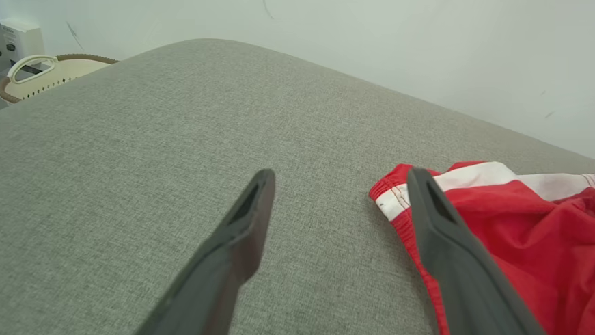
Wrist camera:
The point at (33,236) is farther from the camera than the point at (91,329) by 30 mm.
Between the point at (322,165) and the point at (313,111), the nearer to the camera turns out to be the point at (322,165).
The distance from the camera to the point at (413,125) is 336 mm.
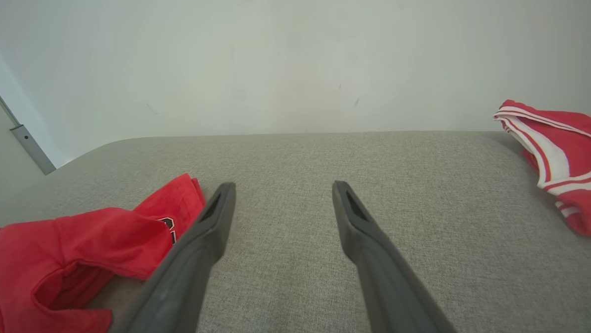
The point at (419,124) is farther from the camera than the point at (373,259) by 404 mm.
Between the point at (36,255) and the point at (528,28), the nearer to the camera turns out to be the point at (36,255).
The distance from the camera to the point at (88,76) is 660 mm.
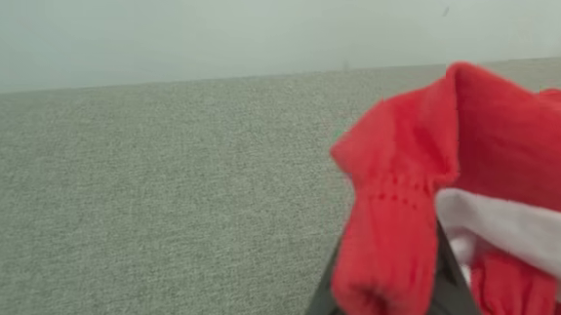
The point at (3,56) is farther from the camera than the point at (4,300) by 273 mm.
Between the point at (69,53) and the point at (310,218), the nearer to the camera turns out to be the point at (310,218).
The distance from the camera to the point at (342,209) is 225 mm.
